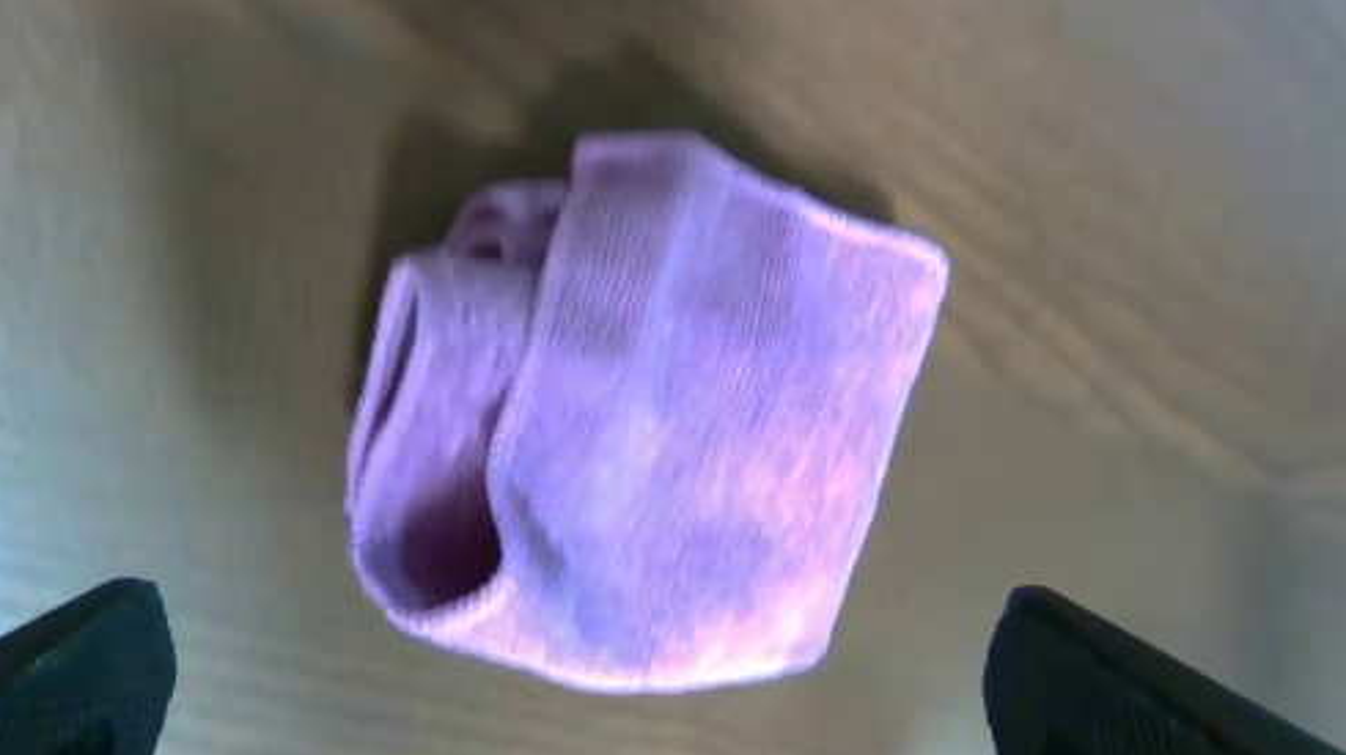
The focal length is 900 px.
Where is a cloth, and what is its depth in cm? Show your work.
Location: (652, 336)
Opposite edges: (542, 676), (711, 144)
Size in pixels = √((711 − 542)² + (676 − 144)²) = 558 px
Actual size ≈ 12.6 cm
Distance from the camera = focal length × actual size ÷ size in pixels = 900 × 12.6 ÷ 558 = 20.3 cm
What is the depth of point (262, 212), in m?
0.204
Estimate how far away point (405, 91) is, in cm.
21.8
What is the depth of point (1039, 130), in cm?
33.0
